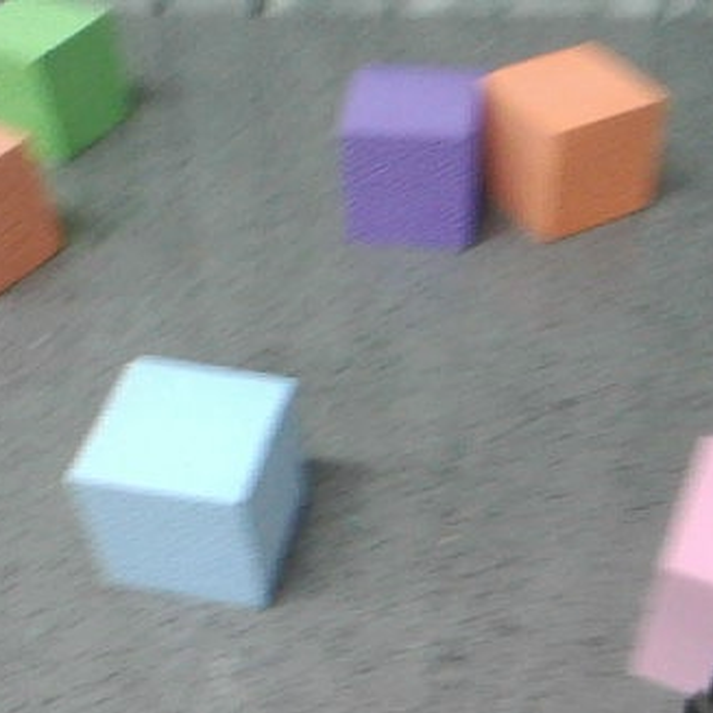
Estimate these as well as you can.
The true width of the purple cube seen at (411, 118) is 6.2 centimetres.
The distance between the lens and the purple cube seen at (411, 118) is 48.3 centimetres.
